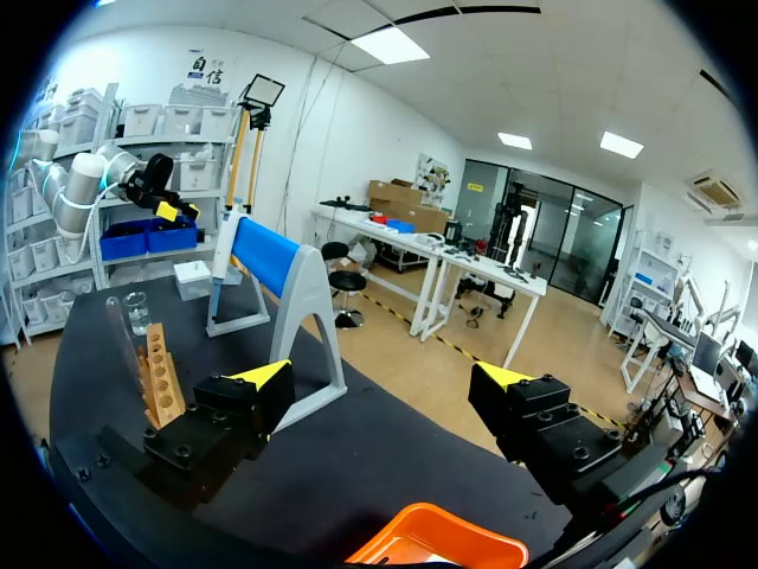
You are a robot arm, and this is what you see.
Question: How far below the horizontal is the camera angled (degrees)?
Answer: 22 deg

